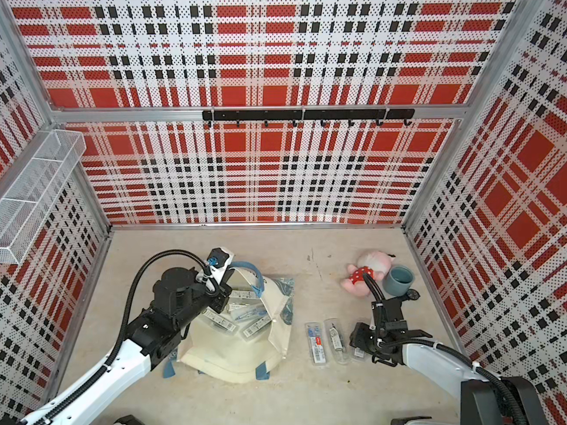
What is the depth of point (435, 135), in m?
0.986
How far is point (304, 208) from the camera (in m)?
1.253
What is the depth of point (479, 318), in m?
0.912
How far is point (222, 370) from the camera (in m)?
0.824
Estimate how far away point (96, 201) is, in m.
1.161
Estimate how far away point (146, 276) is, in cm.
60.6
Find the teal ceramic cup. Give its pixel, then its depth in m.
(400, 278), 1.033 m
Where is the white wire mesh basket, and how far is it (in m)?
(56, 161), 0.792 m
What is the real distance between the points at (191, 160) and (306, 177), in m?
0.403
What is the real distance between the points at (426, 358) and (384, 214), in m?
0.774
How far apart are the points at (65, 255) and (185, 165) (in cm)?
48.7
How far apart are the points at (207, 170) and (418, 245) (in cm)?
84.4
